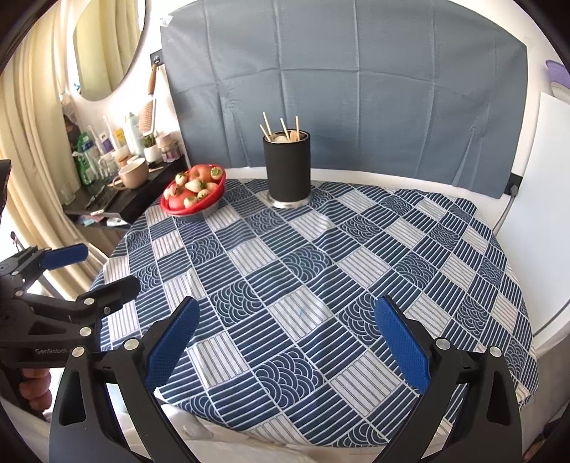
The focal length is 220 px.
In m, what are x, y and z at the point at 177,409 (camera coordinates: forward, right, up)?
(0.206, -0.148, -0.241)

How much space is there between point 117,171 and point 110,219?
20.4 cm

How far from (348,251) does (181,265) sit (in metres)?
0.332

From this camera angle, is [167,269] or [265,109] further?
[265,109]

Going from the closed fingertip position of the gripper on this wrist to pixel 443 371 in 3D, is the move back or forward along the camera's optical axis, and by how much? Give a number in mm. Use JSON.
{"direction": "back", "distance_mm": 80}

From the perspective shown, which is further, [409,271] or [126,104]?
[126,104]

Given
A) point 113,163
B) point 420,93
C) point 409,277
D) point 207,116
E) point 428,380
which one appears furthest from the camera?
point 113,163

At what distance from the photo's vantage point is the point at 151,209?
0.556m

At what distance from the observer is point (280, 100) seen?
0.522 meters

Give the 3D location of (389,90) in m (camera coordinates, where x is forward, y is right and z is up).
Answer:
(0.428, 0.274, 0.381)

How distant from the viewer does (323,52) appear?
40.4 cm

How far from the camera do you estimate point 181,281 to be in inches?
14.96

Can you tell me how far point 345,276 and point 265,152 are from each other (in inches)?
12.20

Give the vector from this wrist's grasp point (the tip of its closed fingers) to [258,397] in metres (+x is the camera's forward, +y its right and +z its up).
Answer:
(0.100, -0.034, -0.173)

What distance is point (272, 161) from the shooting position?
0.462 metres

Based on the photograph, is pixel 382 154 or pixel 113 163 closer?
pixel 382 154

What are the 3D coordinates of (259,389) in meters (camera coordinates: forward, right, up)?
(0.239, -0.033, -0.202)

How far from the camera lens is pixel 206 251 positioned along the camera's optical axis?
0.436 metres

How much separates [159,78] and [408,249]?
0.891 meters

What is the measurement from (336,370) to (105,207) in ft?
2.328

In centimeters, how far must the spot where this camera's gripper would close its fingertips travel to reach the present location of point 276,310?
21.6

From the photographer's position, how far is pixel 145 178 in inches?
22.63

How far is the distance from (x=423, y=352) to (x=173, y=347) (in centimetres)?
10.3

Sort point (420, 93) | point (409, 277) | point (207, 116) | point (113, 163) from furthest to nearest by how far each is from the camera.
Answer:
point (113, 163) → point (207, 116) → point (420, 93) → point (409, 277)

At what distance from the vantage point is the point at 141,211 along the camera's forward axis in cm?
55.5

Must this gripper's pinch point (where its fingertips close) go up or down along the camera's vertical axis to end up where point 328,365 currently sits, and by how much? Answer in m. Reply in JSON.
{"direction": "down", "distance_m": 0.139}

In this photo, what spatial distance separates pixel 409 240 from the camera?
0.415m
